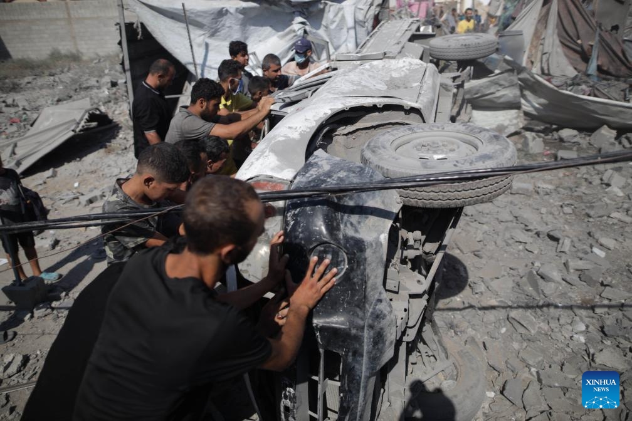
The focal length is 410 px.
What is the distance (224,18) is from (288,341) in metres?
7.73

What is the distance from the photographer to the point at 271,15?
8219 mm

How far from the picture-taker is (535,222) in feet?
16.0

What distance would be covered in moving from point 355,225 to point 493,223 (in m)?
3.55

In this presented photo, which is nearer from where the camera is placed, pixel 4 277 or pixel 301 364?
pixel 301 364

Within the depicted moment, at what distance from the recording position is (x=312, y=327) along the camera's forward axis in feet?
6.50

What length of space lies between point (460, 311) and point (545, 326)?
683 millimetres

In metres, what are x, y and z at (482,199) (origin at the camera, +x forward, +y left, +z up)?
(2.34, -0.96, 0.06)

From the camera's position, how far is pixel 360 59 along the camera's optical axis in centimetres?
494

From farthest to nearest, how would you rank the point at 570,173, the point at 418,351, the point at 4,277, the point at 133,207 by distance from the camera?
the point at 570,173 → the point at 4,277 → the point at 418,351 → the point at 133,207

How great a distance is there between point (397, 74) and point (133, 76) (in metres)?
5.15

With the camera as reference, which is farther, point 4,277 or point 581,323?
point 4,277

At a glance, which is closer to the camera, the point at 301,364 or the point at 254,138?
the point at 301,364

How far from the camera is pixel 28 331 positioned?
12.4 feet

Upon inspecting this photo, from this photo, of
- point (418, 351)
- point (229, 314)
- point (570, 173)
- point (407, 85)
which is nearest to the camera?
point (229, 314)

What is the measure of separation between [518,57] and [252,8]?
574 cm

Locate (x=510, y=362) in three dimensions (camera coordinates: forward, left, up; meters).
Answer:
(3.18, -1.52, -1.19)

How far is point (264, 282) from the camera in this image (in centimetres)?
204

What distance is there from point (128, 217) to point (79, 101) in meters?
8.27

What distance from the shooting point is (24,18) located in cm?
1516

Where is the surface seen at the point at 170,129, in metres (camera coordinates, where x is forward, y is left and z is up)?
(3.73, 1.34, 0.75)

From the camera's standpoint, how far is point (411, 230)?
275 cm

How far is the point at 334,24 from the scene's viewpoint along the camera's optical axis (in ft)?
28.0
